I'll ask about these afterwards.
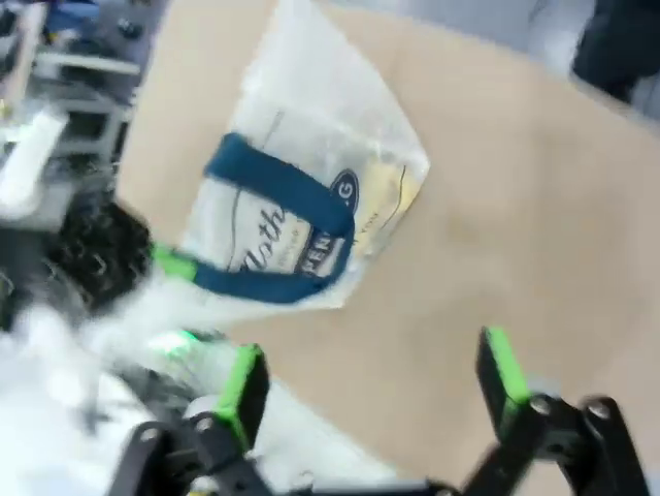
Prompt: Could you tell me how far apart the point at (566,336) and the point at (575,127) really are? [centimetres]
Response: 24.9 centimeters

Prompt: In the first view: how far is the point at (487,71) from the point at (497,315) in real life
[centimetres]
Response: 30.2 centimeters

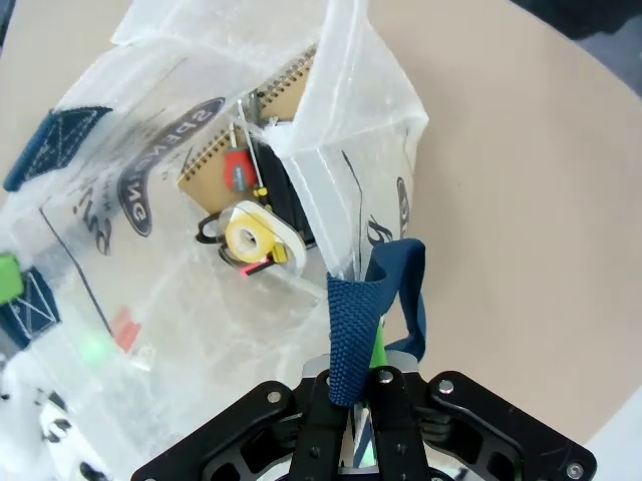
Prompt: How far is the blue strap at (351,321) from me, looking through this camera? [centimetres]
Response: 10.0 centimeters

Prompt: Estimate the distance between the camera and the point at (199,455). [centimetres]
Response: 7.7 centimeters

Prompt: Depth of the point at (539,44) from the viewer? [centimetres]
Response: 27.9 centimeters

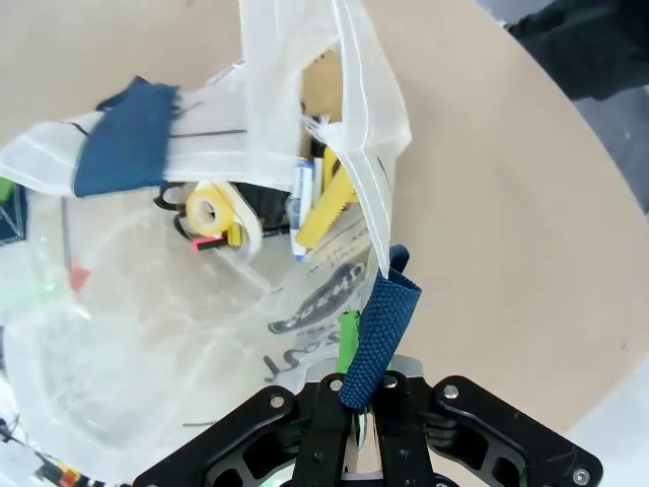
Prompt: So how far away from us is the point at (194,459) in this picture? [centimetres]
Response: 7.6 centimeters

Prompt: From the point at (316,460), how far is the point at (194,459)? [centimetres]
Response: 3.0 centimeters

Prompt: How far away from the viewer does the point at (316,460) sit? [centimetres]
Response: 7.8 centimeters

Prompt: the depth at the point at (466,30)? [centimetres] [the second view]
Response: 29.3 centimeters

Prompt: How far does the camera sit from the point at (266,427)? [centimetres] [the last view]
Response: 9.0 centimeters

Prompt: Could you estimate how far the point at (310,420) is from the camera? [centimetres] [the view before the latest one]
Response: 9.0 centimeters

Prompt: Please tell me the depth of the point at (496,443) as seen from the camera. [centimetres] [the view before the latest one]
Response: 7.7 centimeters

